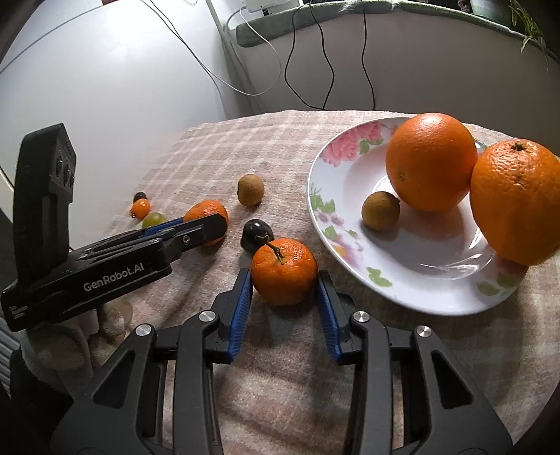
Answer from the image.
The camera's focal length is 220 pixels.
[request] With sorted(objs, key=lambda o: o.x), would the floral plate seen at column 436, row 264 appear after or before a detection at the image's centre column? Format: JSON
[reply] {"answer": "after"}
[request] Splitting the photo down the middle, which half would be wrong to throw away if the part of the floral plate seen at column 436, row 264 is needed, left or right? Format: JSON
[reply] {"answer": "right"}
